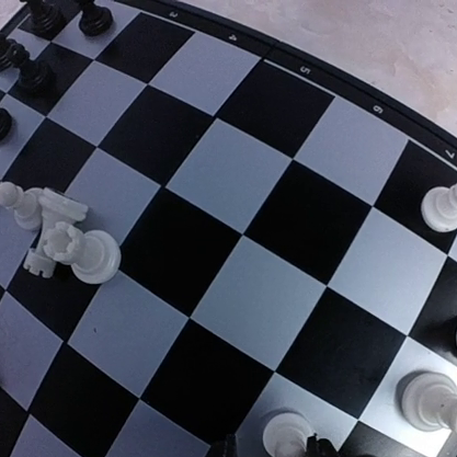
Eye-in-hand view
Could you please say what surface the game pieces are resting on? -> They are resting on a black-and-white checkered chessboard.
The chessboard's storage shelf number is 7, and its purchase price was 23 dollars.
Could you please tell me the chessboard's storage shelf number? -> The chessboard's storage shelf number is 7.
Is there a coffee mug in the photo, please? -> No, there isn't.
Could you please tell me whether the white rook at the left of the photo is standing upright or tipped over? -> The white rook is tipped over on its side.
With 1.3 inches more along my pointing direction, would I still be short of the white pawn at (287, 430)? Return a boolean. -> False
